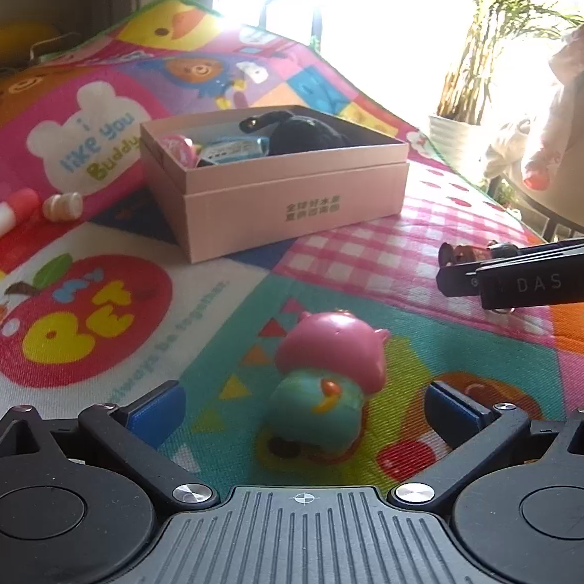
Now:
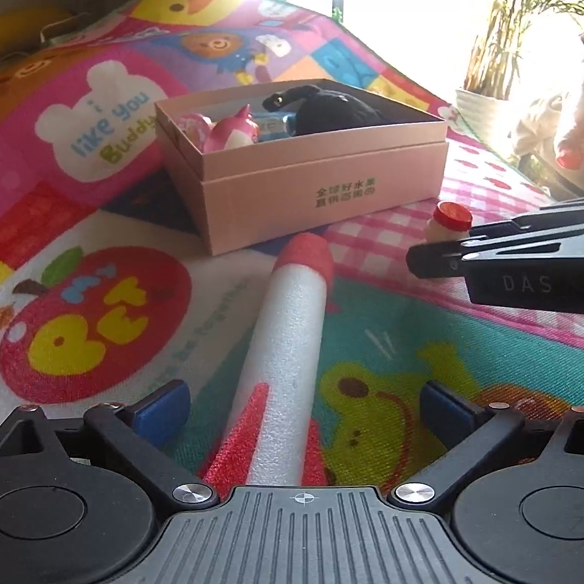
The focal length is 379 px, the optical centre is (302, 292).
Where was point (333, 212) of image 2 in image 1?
[301, 226]
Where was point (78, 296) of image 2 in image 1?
[68, 296]
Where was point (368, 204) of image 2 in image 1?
[333, 219]
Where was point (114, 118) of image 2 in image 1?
[100, 136]
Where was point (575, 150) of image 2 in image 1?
[542, 171]
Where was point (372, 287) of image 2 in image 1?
[335, 291]
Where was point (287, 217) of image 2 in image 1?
[260, 230]
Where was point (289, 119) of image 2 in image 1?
[263, 142]
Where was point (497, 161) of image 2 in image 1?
[461, 181]
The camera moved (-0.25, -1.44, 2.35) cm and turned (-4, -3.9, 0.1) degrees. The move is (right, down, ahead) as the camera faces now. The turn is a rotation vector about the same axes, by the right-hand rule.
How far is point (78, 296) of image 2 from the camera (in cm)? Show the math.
Match in image 1: (68, 296)
Lens distortion: too large to triangulate
Depth by eye ≈ 20.2 cm
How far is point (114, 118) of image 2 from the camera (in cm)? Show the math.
Match in image 1: (100, 136)
Lens distortion: too large to triangulate
Depth by eye ≈ 33.9 cm
